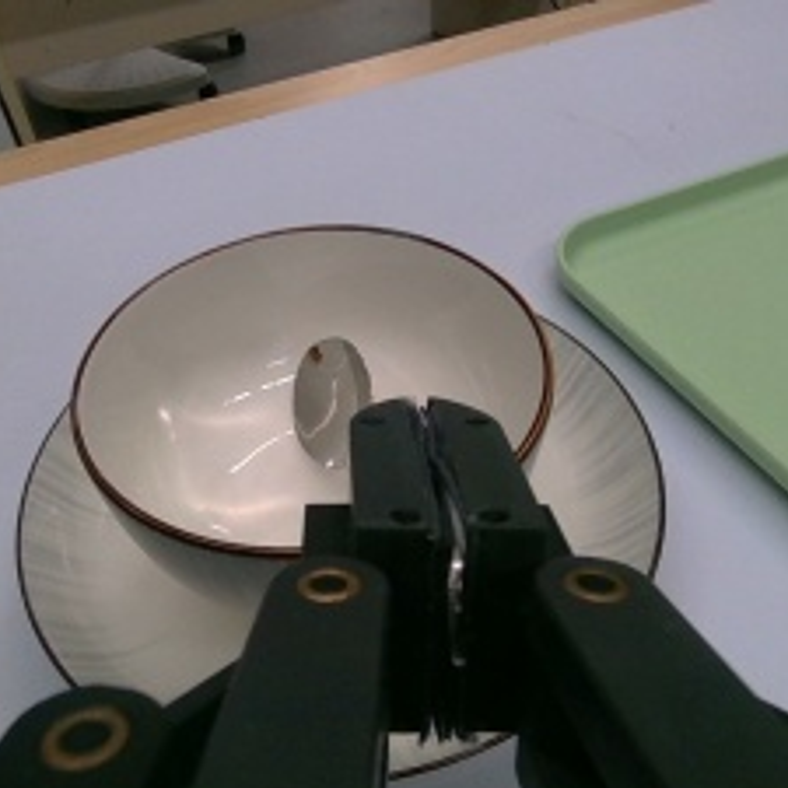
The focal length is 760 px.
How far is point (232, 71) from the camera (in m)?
1.932
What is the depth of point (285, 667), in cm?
6.2
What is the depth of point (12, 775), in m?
0.053
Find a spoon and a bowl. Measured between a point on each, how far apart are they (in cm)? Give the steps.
Spoon: pixel (330, 379), depth ≈ 20.4 cm
Bowl: pixel (208, 478), depth ≈ 21.2 cm
Offset across the image ≈ 4.3 cm
Depth offset = 21.2 − 20.4 = 0.8 cm
Distance = √(offset across the image² + depth offset²) = √(4.3² + 0.8²) = 4.4 cm
